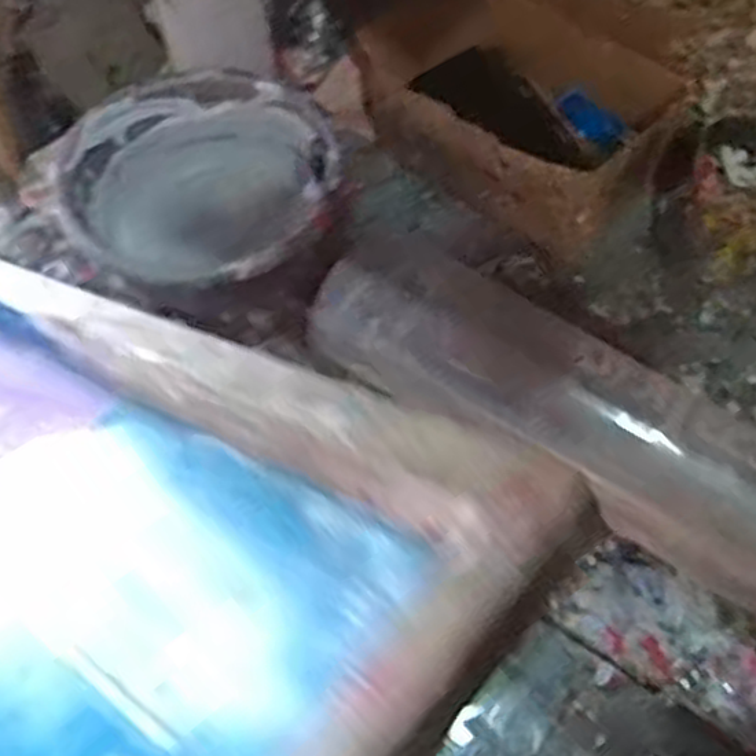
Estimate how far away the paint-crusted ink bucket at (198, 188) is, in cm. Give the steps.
Opposite edges: (51, 206), (343, 206)
Actual span ≈ 21.6 cm
Apparent span = 343 − 51 = 292 px
Focal length ≈ 950 px
Distance = focal length × actual span ÷ apparent span = 950 × 21.6 ÷ 292 = 70.3 cm
